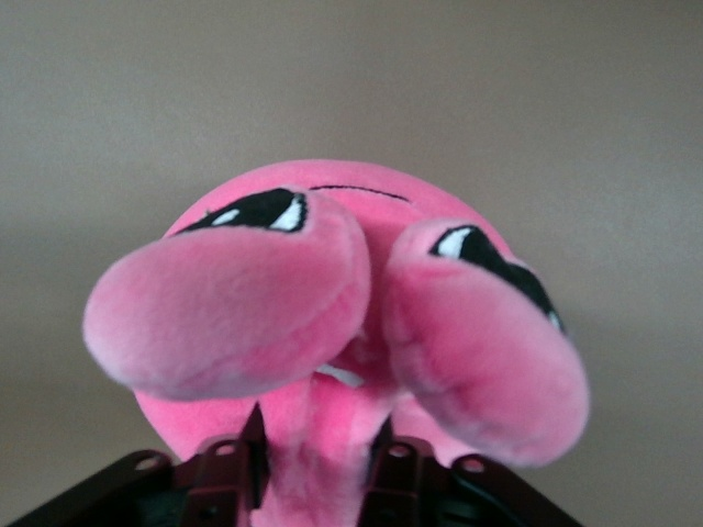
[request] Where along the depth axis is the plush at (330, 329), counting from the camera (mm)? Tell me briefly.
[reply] Looking through the camera, the plush at (330, 329) is about 101 mm away.
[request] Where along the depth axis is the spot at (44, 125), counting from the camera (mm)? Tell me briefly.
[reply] Looking through the camera, the spot at (44, 125) is about 239 mm away.
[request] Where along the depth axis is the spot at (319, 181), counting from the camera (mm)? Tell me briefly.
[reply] Looking through the camera, the spot at (319, 181) is about 231 mm away.
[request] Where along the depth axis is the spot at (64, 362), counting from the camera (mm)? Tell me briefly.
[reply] Looking through the camera, the spot at (64, 362) is about 252 mm away.
